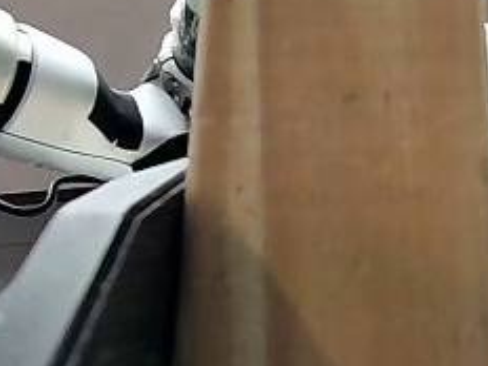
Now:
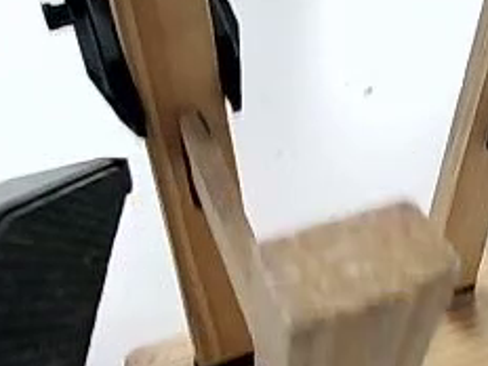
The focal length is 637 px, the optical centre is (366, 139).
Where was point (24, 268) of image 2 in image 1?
on the gripper
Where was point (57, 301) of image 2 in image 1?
on the gripper
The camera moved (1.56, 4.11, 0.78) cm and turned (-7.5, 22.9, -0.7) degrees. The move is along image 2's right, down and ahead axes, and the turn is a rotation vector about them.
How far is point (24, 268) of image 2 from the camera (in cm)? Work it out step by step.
In image 1: it moves with the camera, so can't triangulate
Estimated depth ≈ 7.3 cm
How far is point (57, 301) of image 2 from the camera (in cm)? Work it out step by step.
In image 1: it moves with the camera, so can't triangulate
Estimated depth ≈ 8.1 cm
